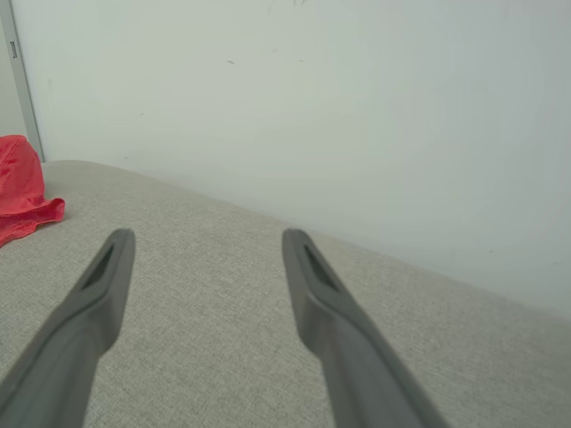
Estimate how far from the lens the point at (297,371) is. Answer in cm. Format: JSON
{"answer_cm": 27.4}
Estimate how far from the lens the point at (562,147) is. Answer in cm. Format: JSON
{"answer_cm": 48.0}
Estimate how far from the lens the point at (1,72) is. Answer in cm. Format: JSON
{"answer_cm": 77.0}
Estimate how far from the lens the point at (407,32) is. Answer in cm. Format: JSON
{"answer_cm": 49.3}
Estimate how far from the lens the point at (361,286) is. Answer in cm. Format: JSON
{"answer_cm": 38.0}
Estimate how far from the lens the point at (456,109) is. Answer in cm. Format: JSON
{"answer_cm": 50.4}
